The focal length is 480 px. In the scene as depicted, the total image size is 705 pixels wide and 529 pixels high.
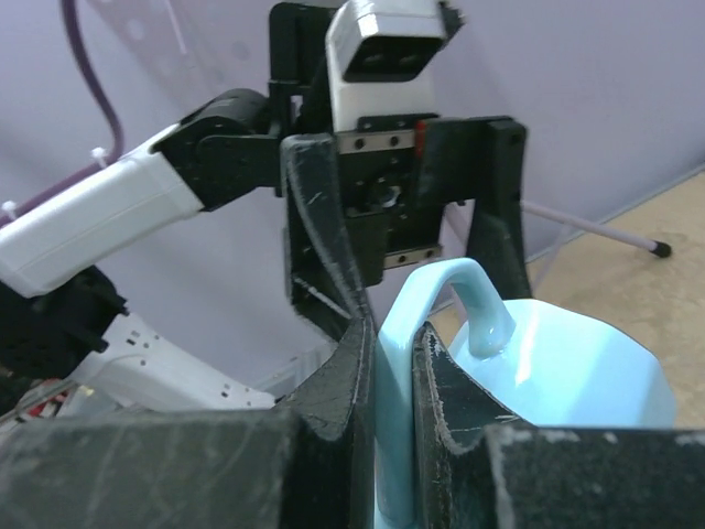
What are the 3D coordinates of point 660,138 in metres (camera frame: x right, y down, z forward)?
(0.490, -0.202, 0.715)

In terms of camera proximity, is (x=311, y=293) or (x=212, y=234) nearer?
(x=311, y=293)

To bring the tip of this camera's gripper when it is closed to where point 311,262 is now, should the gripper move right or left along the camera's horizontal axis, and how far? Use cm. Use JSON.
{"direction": "left", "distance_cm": 3.4}

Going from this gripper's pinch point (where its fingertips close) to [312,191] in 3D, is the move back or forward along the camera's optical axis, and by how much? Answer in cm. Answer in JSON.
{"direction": "forward", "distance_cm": 7.5}

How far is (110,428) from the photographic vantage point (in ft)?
0.116

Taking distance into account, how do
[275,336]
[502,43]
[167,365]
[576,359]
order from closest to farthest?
[576,359], [167,365], [502,43], [275,336]

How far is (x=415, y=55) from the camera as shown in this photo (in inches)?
8.74

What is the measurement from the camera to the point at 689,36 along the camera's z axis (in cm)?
64.3

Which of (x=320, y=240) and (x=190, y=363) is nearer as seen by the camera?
(x=320, y=240)

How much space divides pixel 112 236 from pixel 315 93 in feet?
0.634

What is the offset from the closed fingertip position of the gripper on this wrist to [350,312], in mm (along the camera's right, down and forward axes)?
(-14, -6, 79)

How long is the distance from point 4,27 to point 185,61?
21.9 centimetres

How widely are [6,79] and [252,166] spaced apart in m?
0.492

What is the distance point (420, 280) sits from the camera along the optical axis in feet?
0.452

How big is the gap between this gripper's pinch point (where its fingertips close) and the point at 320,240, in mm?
90

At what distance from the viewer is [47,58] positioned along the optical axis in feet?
2.010

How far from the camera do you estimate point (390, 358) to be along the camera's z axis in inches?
4.17

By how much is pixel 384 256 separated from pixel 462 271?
13.8 cm

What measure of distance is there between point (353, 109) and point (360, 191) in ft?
0.142

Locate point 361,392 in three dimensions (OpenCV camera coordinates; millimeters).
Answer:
(2, 24, 90)

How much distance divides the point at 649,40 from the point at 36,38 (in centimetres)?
79.4

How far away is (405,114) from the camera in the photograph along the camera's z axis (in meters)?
0.252

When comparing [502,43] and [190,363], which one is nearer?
[190,363]

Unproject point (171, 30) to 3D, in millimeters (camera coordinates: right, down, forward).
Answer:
(-194, -253, 538)

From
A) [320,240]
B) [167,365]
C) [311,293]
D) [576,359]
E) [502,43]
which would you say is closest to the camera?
[576,359]

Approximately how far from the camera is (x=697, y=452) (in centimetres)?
3.0

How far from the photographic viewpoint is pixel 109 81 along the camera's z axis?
62.9 cm
